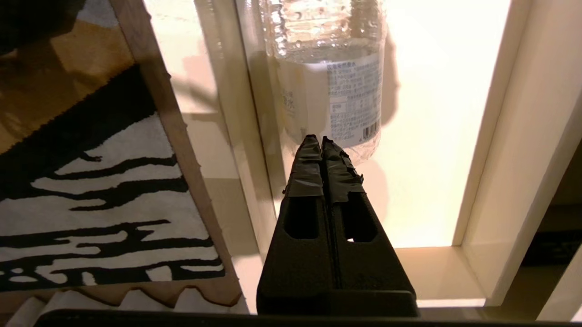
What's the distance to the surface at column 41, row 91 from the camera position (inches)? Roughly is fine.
About 21 in from the camera.
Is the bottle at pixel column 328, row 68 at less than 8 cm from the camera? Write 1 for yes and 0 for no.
0
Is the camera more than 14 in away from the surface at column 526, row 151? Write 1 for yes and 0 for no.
0
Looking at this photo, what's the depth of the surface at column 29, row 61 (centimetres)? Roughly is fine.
I'd estimate 52 cm.
